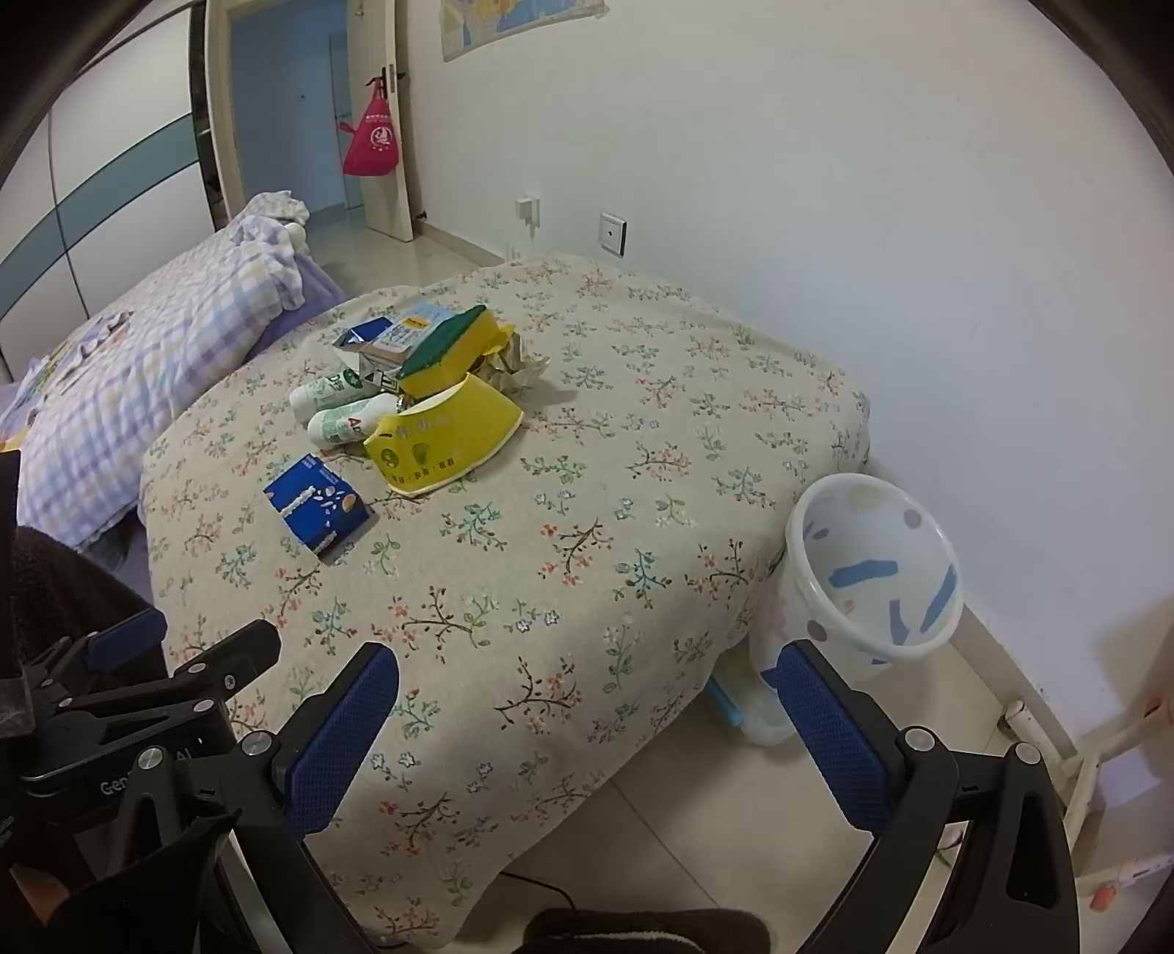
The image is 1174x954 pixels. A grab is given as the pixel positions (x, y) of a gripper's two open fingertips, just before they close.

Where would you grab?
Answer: [[282, 539], [351, 480]]

